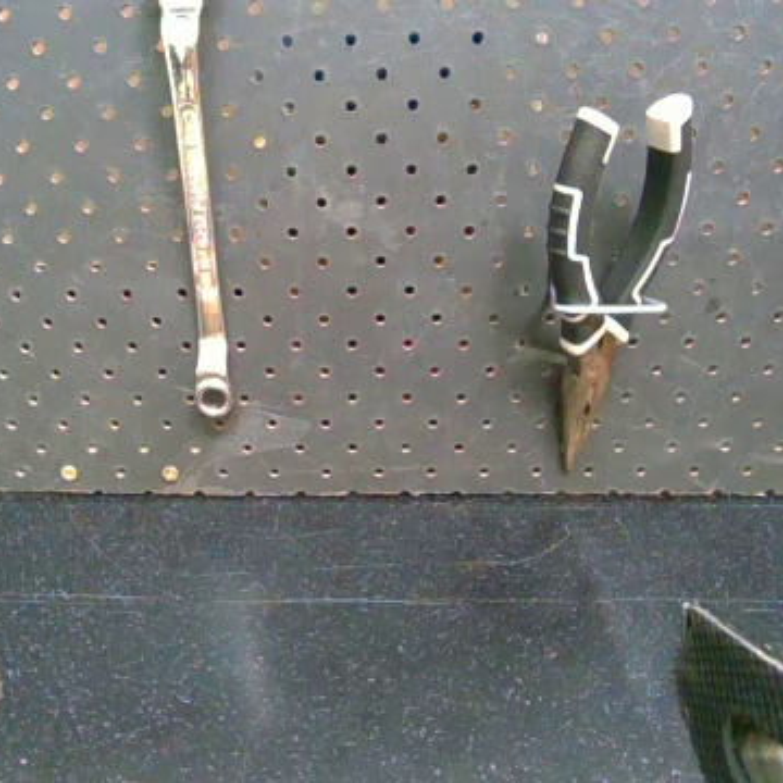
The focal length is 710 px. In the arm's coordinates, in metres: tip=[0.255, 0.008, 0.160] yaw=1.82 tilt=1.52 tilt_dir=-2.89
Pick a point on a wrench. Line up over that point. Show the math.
Wrench: at (190, 196)
Going straight down, the gripper lands: below the picture
Offset right in the picture ≈ -0.072 m
Offset up in the picture ≈ 0.236 m
Picture right, in the arm's axes = (cos(yaw), sin(yaw)) = (cos(1.82), sin(1.82)) = (-0.247, 0.969)
Picture up, in the arm's axes = (-sin(yaw), cos(yaw)) = (-0.969, -0.247)
Move = offset right × picture right + offset up × picture up = -0.072 × (-0.247, 0.969) + 0.236 × (-0.969, -0.247) = (-0.211, -0.128) m
Goal = tip + move = (0.255, 0.008) + (-0.211, -0.128) = (0.044, -0.120) m
Length of the move = √((-0.211)² + (-0.128)²) = 0.247 m
Lined up to begin with (within 0.02 m)? 0.247 ≥ 0.02, so no
